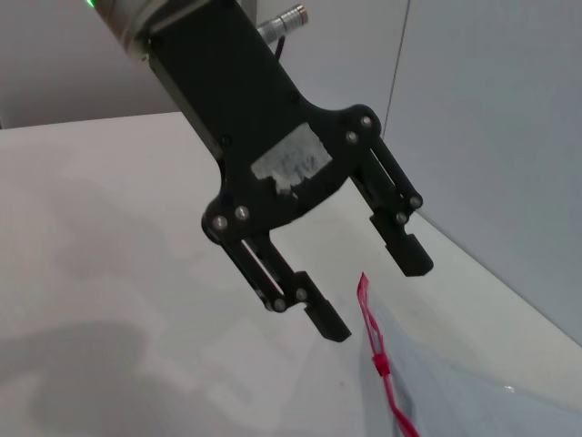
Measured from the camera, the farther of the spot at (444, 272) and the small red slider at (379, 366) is the spot at (444, 272).
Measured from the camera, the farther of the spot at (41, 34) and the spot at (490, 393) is the spot at (41, 34).
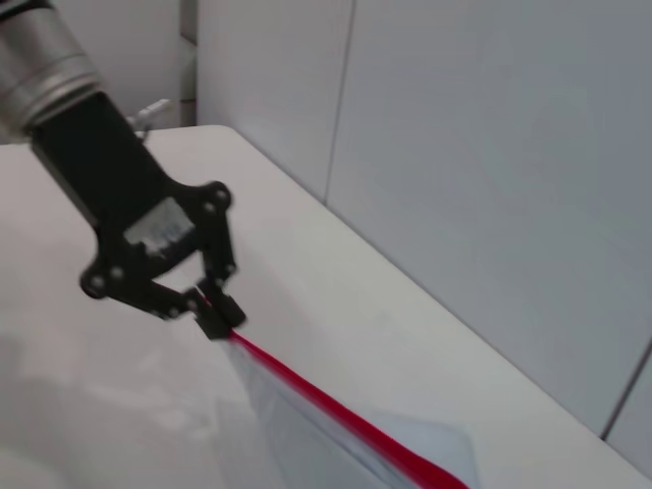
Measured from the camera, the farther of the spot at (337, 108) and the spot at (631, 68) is the spot at (337, 108).
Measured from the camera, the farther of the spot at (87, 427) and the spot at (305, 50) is the spot at (305, 50).
